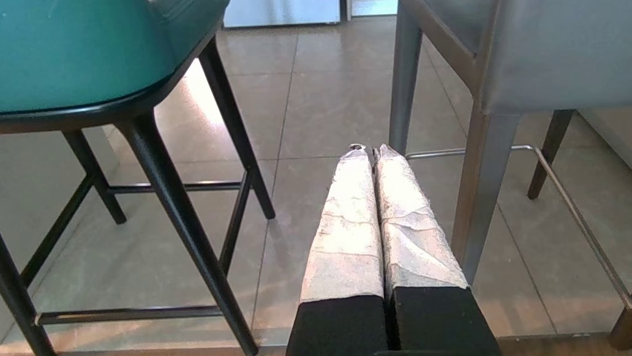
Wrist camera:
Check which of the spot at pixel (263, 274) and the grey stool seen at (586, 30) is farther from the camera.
the spot at pixel (263, 274)
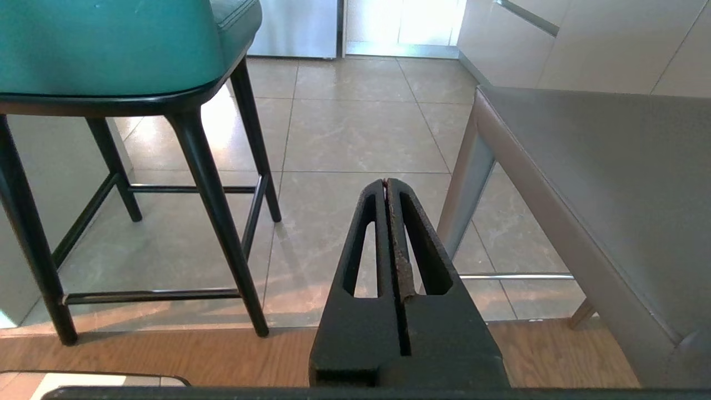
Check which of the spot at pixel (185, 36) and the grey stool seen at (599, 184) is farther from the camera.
the spot at pixel (185, 36)
